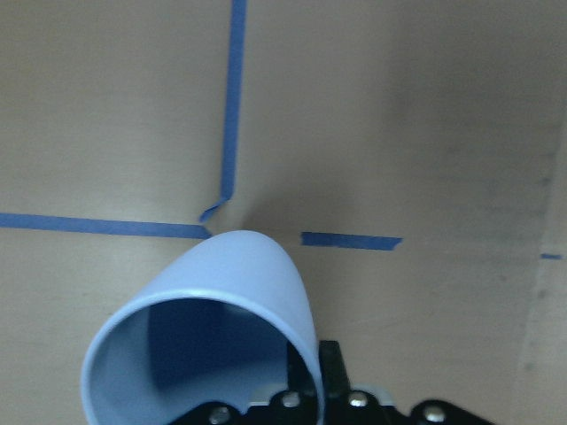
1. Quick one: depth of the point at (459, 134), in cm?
29.1
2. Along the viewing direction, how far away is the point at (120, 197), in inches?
11.3
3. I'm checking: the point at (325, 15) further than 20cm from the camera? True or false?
true
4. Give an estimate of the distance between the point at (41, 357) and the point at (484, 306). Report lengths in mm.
333
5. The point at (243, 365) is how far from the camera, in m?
0.197
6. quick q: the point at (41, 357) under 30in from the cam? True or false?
true
